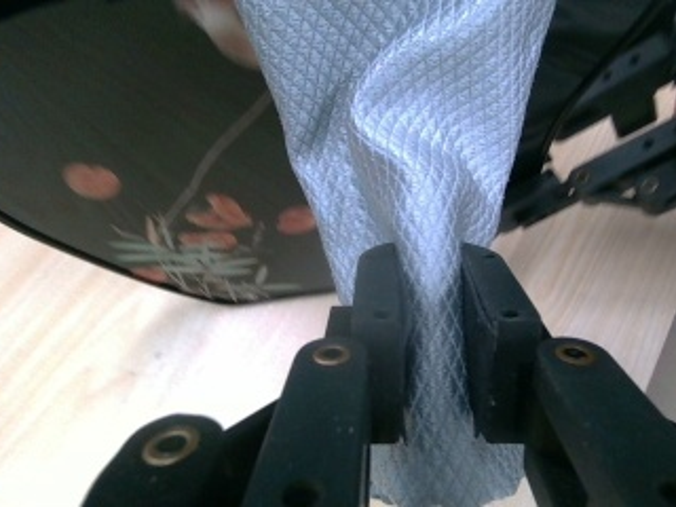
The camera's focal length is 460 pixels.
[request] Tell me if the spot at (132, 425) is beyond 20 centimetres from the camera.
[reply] yes
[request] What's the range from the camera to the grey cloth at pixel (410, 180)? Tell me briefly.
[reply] About 8.4 centimetres from the camera.
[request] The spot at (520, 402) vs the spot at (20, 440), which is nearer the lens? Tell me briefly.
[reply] The spot at (520, 402) sits closer.
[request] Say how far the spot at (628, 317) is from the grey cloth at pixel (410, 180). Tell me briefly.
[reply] ~22.5 centimetres
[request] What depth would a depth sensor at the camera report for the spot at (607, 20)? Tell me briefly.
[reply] Looks like 12.2 centimetres.
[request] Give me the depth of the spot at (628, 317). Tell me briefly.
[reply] 24.3 centimetres.
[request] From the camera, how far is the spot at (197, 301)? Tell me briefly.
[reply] Depth: 25.6 centimetres.
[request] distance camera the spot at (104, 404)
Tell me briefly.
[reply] 24.2 centimetres or so.
